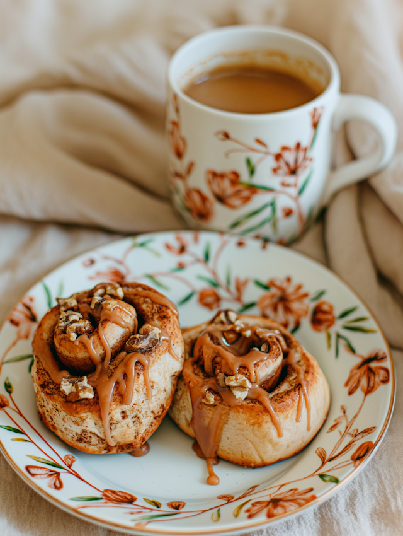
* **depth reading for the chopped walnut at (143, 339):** 34 centimeters
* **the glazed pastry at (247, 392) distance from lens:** 34 centimeters
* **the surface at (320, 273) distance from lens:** 41 centimeters
